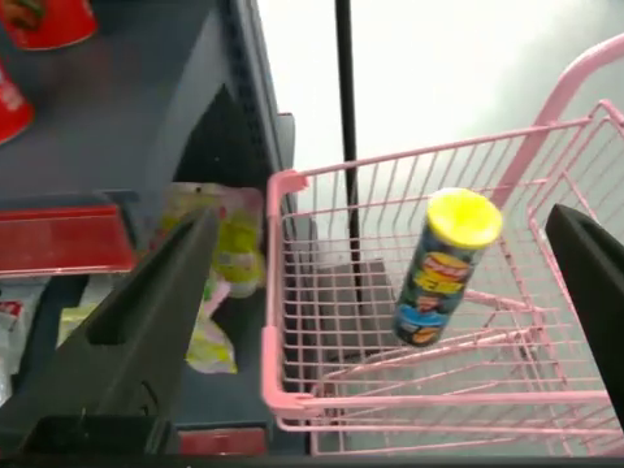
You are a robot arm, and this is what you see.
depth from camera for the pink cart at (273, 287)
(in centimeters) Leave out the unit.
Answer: 41.7
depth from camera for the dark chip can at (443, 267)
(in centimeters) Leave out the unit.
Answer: 37.9
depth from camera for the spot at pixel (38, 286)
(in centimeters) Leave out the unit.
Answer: 68.6
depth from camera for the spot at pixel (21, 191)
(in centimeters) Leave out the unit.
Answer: 22.7
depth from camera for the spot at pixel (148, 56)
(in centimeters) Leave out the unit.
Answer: 32.6
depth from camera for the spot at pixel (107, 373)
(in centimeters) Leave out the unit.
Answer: 7.3
